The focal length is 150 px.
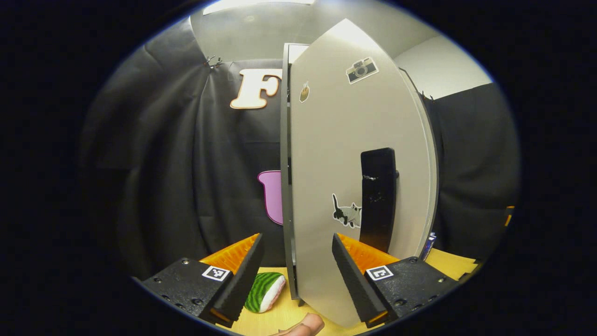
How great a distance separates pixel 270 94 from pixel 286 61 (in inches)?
12.89

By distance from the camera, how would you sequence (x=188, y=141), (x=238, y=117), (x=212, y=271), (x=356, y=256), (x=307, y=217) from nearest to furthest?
(x=212, y=271) < (x=356, y=256) < (x=307, y=217) < (x=188, y=141) < (x=238, y=117)

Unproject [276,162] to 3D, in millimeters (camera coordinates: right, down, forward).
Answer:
(-93, -40, 641)

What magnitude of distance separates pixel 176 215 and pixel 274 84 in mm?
785

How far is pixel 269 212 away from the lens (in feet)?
2.097

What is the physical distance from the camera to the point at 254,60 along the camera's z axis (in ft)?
2.023

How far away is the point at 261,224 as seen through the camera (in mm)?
638

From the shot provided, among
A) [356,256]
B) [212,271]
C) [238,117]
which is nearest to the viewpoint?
[212,271]

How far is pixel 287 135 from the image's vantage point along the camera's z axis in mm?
302

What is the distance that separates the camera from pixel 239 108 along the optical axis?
60.6cm

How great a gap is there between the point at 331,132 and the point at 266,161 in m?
0.459

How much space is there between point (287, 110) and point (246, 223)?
577mm

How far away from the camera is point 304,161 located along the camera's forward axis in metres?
0.271

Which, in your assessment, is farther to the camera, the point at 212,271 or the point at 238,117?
the point at 238,117

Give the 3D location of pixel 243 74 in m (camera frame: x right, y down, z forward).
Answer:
(-0.291, -0.579, 0.603)

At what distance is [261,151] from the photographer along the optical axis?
63.0 cm

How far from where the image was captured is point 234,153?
613mm

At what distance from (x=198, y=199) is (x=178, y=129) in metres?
0.342

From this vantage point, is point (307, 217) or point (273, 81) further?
point (273, 81)

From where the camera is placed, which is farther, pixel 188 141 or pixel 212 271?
pixel 188 141

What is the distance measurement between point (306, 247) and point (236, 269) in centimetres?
21.9

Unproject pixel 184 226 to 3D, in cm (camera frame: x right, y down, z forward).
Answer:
(-43.5, 24.3, 41.0)

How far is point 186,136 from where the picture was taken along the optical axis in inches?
18.83
